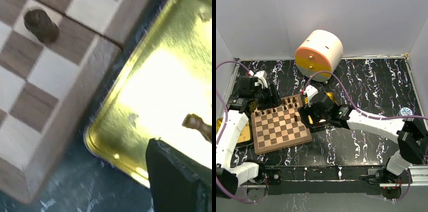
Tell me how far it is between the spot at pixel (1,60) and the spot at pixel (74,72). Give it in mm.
60 millimetres
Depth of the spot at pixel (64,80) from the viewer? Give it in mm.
257 millimetres
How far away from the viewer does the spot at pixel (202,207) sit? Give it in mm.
92 millimetres
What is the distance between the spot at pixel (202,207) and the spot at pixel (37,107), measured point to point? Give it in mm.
185 millimetres
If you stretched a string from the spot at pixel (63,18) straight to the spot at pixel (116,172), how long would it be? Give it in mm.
132 millimetres
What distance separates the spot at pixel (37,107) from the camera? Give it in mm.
257 millimetres
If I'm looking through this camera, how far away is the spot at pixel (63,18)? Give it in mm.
258 millimetres
